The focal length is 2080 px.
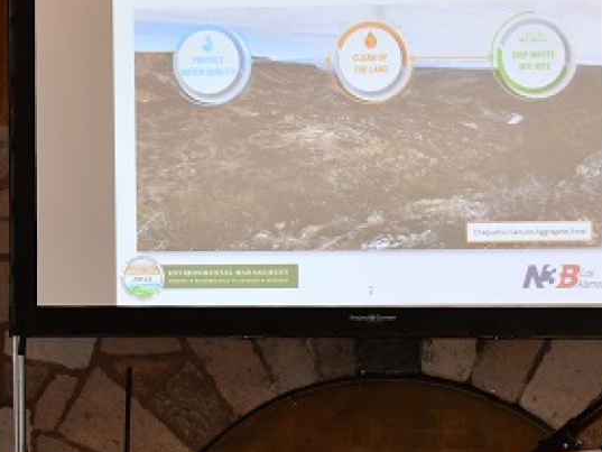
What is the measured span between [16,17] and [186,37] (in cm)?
59

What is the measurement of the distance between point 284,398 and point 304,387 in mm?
80

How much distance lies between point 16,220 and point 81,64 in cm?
56

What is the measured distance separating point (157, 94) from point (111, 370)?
1.01 m

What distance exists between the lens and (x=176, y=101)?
686cm

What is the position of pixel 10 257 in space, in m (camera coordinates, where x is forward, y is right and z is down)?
(7.15, -0.98, 0.11)

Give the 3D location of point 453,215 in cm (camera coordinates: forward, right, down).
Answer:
(666, 49, -3)

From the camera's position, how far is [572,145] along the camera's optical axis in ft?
21.5

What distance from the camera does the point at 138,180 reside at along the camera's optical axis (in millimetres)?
6880

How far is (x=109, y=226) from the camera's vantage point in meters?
6.91

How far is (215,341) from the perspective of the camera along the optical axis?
7.12 meters

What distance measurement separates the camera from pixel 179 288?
6.84 meters

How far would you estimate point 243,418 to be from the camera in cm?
707

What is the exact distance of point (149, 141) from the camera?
6882 mm

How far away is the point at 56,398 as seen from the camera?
7.26 metres

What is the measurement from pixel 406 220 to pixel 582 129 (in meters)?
0.64

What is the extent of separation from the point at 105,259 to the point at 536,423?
1518 millimetres

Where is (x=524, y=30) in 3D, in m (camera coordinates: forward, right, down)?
(6.57, 0.71, -0.62)
